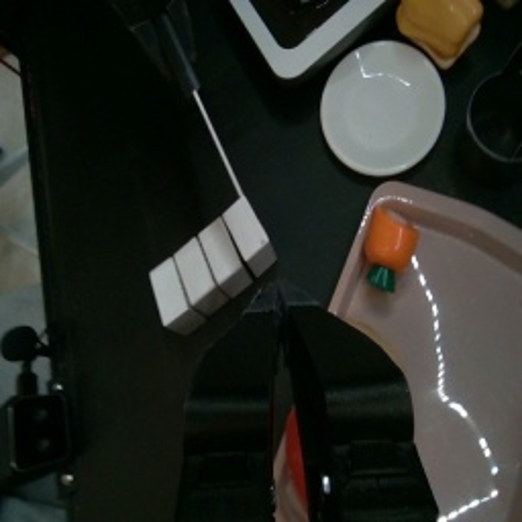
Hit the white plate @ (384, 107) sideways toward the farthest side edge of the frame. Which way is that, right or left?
left

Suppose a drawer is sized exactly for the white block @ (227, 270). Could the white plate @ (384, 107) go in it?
no

